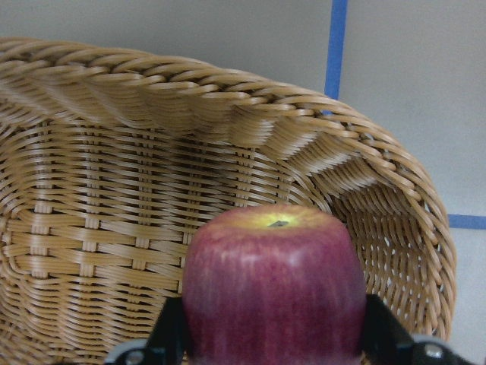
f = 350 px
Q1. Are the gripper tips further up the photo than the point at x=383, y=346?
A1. Yes.

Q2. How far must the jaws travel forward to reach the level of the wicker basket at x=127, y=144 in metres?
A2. Roughly 0.071 metres.

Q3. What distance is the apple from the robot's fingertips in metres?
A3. approx 0.041 metres

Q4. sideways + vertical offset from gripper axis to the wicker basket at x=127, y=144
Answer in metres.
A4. Move the gripper 0.086 metres left and 0.074 metres up.

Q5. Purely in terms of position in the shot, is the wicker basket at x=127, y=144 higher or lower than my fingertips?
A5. In the shot, the wicker basket at x=127, y=144 appears higher than the fingertips.

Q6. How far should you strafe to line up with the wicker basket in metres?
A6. Best guess: 0.086 metres left.

